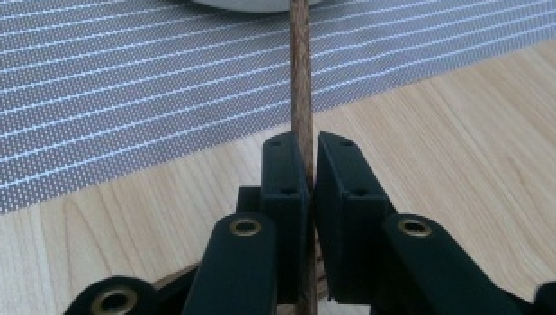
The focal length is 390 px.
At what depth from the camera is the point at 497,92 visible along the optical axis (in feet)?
0.852

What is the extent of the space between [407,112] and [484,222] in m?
0.073

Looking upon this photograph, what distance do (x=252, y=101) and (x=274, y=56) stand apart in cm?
3.8

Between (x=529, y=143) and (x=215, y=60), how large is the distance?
0.196 metres

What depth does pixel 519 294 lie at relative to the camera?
185mm

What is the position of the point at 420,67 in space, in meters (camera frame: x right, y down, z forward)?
(0.092, -0.058, 0.254)

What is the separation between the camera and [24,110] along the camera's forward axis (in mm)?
177

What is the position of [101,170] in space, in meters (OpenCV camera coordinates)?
(-0.078, 0.006, 0.170)

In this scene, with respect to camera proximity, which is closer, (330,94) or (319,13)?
(330,94)

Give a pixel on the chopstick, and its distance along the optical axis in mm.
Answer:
(301, 49), 122 mm

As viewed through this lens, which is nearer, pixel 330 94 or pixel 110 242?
pixel 110 242

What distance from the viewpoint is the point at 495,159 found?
0.747ft

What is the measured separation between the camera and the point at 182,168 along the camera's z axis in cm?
18.0

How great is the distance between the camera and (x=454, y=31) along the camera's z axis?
28.5 centimetres

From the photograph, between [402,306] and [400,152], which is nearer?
[402,306]

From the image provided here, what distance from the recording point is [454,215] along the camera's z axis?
0.659ft

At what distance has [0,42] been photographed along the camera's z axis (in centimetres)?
19.3

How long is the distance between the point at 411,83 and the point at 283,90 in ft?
0.280
